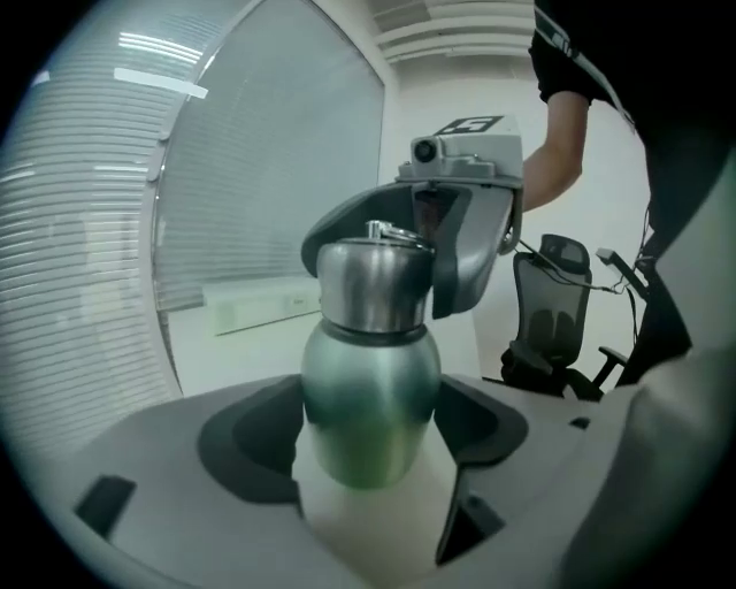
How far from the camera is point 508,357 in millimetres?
599

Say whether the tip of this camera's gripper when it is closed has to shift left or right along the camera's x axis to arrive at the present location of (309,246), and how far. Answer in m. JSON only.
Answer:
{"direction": "left", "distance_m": 0.040}

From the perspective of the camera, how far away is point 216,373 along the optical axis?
6.04 inches

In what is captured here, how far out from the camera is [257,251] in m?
0.468

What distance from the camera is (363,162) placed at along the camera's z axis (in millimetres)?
806

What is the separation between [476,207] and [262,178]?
0.602 metres

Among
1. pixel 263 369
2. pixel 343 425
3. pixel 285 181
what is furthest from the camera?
pixel 285 181

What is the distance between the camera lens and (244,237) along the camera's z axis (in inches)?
16.75

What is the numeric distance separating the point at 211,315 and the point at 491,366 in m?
1.197

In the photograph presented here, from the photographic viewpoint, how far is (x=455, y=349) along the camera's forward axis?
251mm

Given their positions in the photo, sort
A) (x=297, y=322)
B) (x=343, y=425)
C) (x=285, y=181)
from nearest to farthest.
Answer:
(x=343, y=425)
(x=297, y=322)
(x=285, y=181)

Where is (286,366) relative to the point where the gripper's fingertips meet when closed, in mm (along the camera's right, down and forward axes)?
(-107, 35, 81)

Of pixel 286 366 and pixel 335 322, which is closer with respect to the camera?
pixel 335 322

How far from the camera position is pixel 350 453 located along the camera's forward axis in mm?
62

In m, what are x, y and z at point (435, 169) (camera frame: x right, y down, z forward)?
(0.050, -0.094, 0.110)

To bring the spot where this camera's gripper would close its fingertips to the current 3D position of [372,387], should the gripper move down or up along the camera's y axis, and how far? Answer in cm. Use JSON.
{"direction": "up", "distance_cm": 2.0}

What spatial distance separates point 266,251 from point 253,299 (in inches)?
11.71

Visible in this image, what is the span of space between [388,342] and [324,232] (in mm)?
71

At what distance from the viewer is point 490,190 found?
8.2cm

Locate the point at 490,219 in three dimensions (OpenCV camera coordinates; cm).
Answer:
(5.2, -3.2, 6.2)

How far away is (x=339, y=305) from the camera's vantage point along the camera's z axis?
62 millimetres

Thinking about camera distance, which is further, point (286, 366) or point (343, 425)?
point (286, 366)

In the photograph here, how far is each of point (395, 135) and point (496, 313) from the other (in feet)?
4.056

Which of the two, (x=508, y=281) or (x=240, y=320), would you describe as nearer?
(x=240, y=320)

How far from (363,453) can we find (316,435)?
0.080 ft

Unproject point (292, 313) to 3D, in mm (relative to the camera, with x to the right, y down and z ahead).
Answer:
(-154, 39, 335)

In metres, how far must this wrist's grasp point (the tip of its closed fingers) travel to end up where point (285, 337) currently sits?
0.205
